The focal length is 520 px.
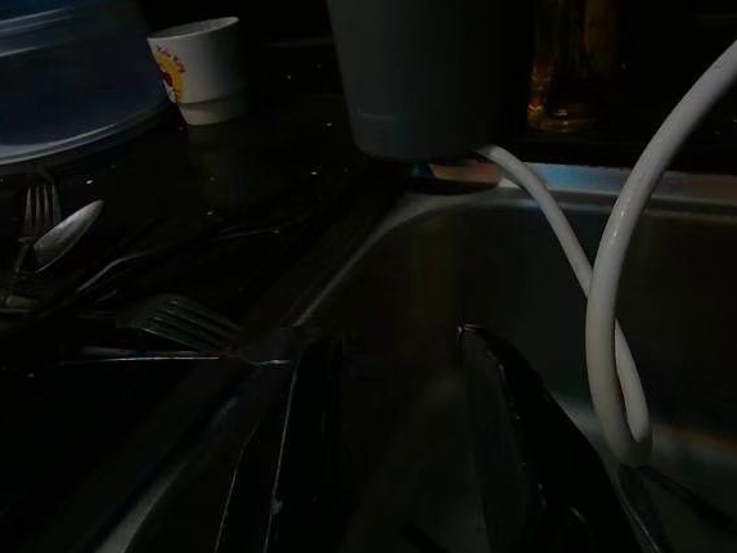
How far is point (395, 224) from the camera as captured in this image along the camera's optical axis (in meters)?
0.35

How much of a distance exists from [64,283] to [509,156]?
0.904ft

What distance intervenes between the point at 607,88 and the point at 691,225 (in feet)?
0.35

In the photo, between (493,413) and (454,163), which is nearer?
(493,413)

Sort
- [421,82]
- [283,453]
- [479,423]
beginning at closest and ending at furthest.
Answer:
1. [283,453]
2. [479,423]
3. [421,82]

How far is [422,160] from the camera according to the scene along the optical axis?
0.36 metres

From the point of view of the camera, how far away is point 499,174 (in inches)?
14.38

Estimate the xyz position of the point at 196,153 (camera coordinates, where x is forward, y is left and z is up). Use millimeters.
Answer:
(428, 143, 102)

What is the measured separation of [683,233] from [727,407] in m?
0.14

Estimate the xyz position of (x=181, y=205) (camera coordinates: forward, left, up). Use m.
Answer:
(0.337, 0.122, 0.047)

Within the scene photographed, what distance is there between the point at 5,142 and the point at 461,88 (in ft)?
1.34

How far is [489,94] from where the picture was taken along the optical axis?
0.34 meters

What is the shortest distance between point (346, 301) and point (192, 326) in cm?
10.3

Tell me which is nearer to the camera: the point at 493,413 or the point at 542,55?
the point at 493,413

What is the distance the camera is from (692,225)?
0.31 metres

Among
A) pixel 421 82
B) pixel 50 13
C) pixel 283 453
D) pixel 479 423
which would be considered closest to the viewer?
pixel 283 453

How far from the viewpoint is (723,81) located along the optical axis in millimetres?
197

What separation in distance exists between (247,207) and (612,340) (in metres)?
0.22

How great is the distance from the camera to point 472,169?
0.37 meters

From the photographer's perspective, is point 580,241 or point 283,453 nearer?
point 283,453

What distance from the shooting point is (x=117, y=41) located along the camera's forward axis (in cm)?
48.0

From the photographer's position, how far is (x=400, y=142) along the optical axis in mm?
349

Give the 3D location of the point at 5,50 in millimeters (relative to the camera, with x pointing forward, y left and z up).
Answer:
(424, 300, 187)
